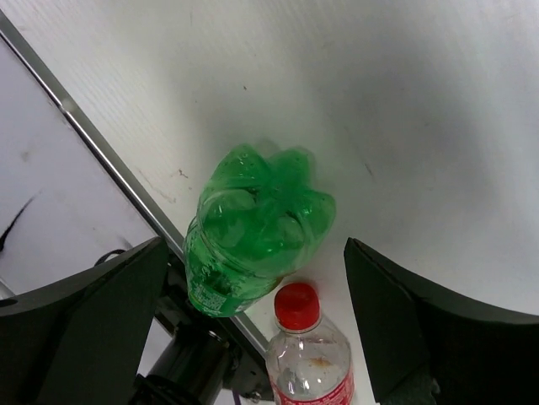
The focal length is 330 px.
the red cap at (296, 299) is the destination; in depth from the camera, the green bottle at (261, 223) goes farther
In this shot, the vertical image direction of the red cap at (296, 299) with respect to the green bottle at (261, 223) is down.
